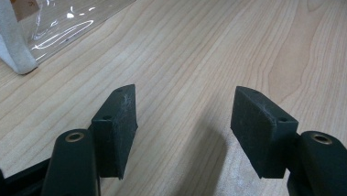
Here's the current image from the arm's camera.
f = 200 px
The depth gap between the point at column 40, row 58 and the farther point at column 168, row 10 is 41 mm.
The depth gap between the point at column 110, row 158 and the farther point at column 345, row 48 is 104 mm.
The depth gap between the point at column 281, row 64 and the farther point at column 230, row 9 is 24 mm.
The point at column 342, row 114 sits 136 mm from the camera.
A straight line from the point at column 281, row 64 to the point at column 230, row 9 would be 66 mm long.
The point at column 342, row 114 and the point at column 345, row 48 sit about 73 mm from each other.
